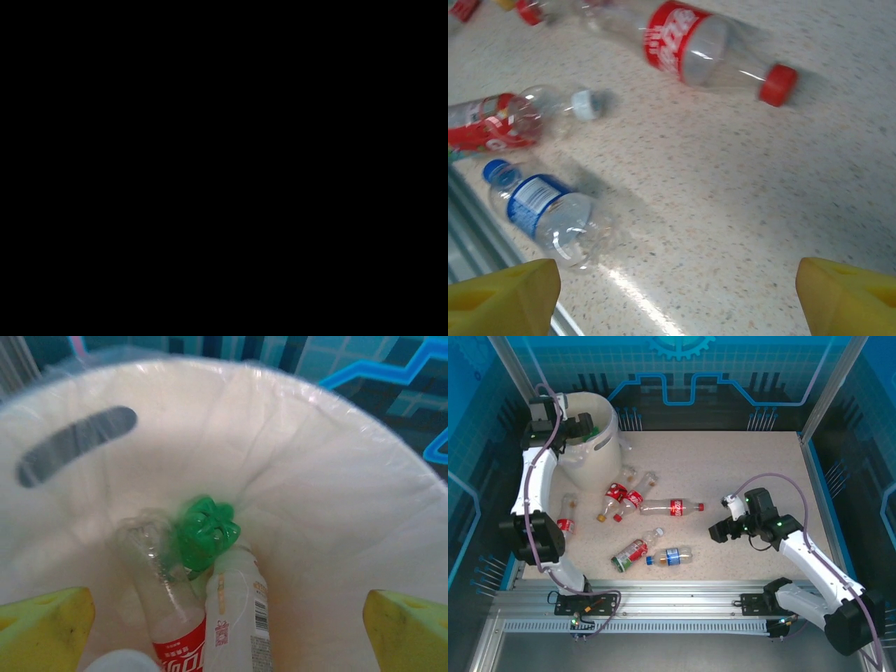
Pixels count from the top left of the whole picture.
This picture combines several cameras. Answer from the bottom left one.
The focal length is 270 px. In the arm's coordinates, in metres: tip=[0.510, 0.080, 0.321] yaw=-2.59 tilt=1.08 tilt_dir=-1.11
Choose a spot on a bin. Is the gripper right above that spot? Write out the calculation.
Bin: at (336, 511)
Going straight down, the gripper lands at: (194, 658)
Error right in the picture ≈ 0.096 m
Error up in the picture ≈ 0.090 m
Picture right, in the arm's axes = (cos(yaw), sin(yaw)) = (cos(-2.59), sin(-2.59)) = (-0.852, -0.524)
Picture up, in the arm's axes = (-sin(yaw), cos(yaw)) = (0.524, -0.852)
Move = error right × picture right + error up × picture up = 0.096 × (-0.852, -0.524) + 0.090 × (0.524, -0.852) = (-0.035, -0.127) m
Target = tip + move = (0.510, 0.080) + (-0.035, -0.127) = (0.475, -0.047) m
Length of the move = √((-0.035)² + (-0.127)²) = 0.132 m
Lined up (within 0.02 m)? 0.132 ≥ 0.02, so no
